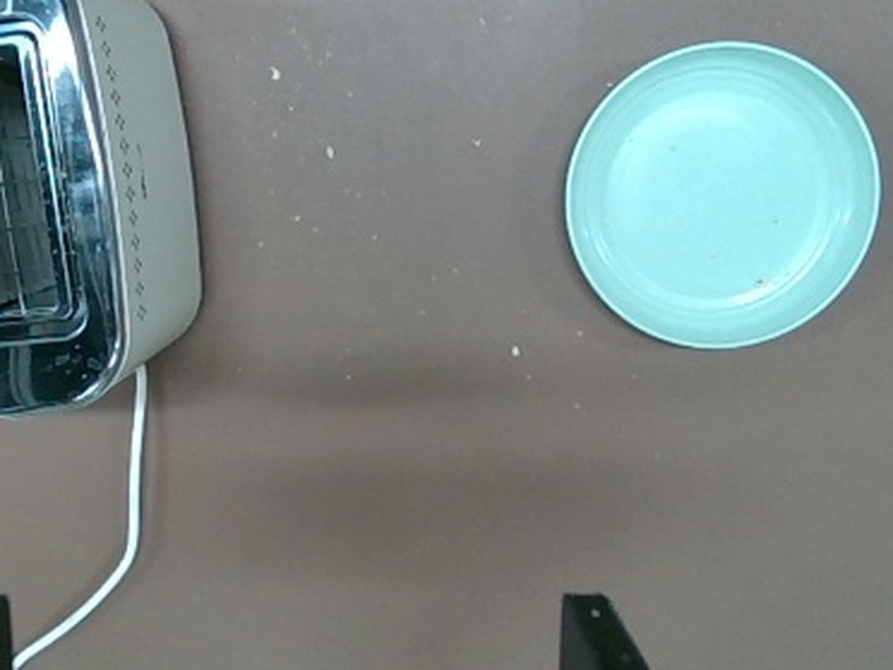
**If grasping right here misses the toaster, was the gripper too far to the right or left in the camera view?**
Right

**Camera's-eye view: which sideways move, left or right, would carry the gripper clear of the toaster?**
Right

